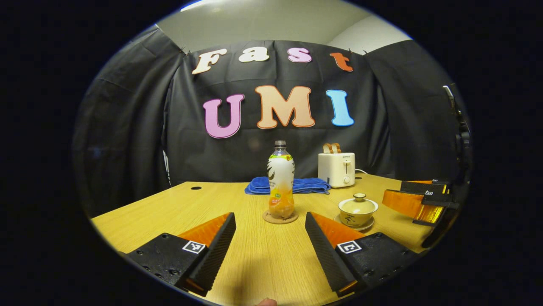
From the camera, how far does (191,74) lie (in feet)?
2.316

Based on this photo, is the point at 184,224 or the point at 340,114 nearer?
the point at 184,224

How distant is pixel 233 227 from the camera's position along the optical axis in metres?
0.128

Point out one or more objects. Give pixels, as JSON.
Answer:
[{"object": "counter", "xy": [263, 263]}]

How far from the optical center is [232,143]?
759 mm

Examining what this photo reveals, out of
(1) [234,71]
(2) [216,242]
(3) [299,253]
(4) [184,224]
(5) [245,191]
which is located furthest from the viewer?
(1) [234,71]

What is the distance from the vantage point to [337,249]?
0.211 ft

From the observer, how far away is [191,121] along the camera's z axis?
71.9cm

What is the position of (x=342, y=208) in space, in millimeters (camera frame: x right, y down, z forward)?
(144, 119, 223)

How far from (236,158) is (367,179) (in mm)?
766

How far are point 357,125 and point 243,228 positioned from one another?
936mm

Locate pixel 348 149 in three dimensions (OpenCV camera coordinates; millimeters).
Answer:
(501, -41, 778)

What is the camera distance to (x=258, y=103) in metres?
0.758

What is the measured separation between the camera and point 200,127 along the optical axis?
2.414 feet

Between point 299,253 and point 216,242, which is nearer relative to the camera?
point 216,242

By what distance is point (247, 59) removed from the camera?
2.376 ft

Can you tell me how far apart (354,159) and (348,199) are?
335 mm

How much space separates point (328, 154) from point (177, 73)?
1195mm
